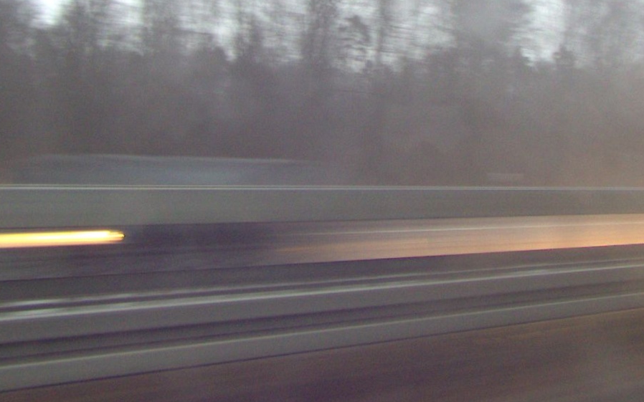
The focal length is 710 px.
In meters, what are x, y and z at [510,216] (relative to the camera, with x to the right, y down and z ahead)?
(1.29, 0.09, 4.88)

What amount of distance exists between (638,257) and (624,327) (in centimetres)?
63

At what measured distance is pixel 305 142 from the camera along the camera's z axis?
1922 inches

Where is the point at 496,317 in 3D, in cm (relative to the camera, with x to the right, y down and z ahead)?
(109, 70, 449)

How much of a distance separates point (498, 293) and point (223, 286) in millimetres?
1730

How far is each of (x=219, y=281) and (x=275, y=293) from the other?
65cm

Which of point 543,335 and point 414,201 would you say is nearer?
point 414,201

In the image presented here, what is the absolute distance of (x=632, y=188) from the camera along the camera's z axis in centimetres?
556

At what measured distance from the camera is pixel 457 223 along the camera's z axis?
4463mm

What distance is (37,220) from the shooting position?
319 centimetres

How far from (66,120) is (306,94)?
17.3 metres

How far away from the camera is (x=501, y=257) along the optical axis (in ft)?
16.6

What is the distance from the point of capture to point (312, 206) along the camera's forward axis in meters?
3.95

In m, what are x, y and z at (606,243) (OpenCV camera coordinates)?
(2.47, 0.35, 6.24)

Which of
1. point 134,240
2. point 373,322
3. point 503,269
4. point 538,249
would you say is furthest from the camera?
point 538,249

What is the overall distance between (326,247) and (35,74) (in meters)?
32.4

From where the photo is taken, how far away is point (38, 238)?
3203mm

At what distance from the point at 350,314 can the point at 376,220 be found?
556 millimetres

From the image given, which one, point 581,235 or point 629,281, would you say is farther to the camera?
point 581,235

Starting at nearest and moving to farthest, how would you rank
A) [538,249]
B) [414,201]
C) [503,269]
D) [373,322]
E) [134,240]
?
[134,240], [373,322], [414,201], [503,269], [538,249]

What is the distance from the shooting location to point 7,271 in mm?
3435

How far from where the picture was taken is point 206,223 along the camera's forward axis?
360cm

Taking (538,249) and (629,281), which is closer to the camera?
(629,281)
